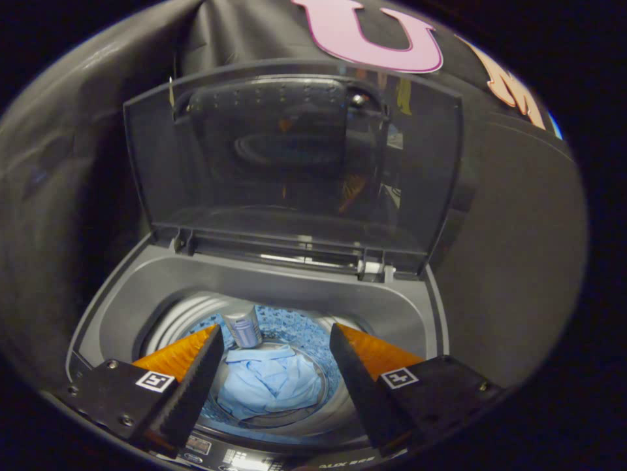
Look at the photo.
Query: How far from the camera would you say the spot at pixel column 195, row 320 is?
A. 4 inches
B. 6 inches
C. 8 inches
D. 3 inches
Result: C
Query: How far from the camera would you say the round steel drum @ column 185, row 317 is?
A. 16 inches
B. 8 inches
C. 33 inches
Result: B
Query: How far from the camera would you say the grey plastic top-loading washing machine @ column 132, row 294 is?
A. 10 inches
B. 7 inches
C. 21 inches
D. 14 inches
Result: B
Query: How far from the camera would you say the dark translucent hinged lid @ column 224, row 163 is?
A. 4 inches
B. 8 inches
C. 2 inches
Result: B
